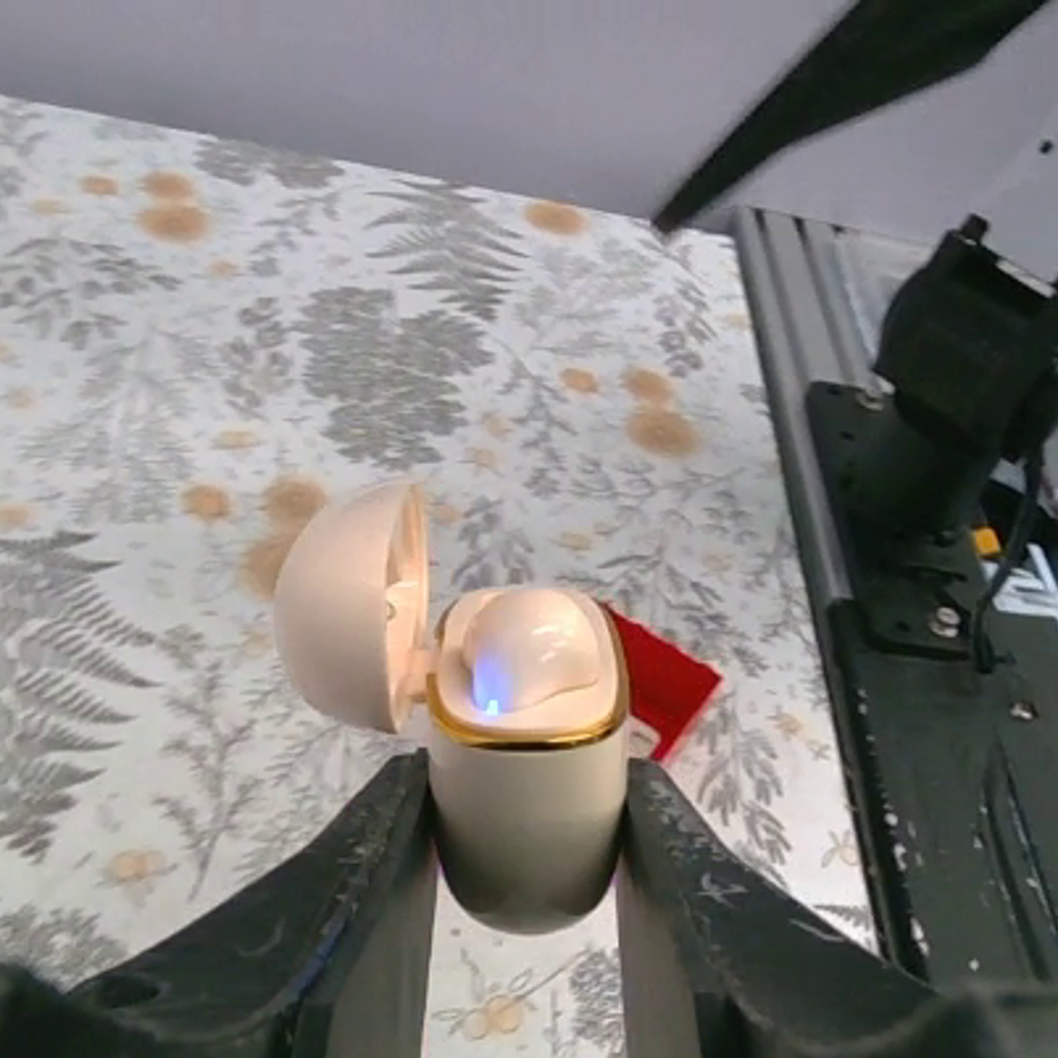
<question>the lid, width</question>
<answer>Side to side, the width of the lid is about 0.7 inches.</answer>
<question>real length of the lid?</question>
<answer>The estimated length of the lid is 1.0 inches.</answer>
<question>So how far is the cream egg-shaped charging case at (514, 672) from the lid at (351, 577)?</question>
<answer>A straight line from the cream egg-shaped charging case at (514, 672) to the lid at (351, 577) would be 0.8 inches long.</answer>
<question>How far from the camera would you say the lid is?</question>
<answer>The depth of the lid is 4.6 inches.</answer>
